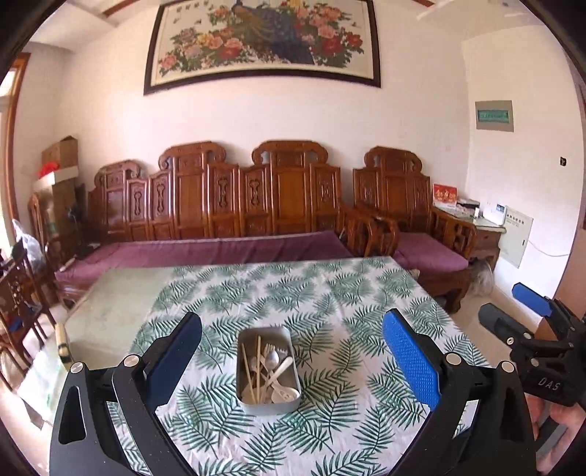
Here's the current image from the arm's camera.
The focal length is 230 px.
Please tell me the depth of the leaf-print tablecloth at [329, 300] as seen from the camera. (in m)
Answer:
0.706 m.
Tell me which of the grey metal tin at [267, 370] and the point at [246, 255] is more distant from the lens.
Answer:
My answer is the point at [246, 255].
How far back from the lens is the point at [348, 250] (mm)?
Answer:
That's 1335 mm.
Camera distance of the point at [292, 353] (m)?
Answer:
It's roughly 0.478 m from the lens.
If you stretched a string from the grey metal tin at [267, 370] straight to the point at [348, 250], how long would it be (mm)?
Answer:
Approximately 1018 mm.
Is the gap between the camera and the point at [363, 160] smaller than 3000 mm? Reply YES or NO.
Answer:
YES
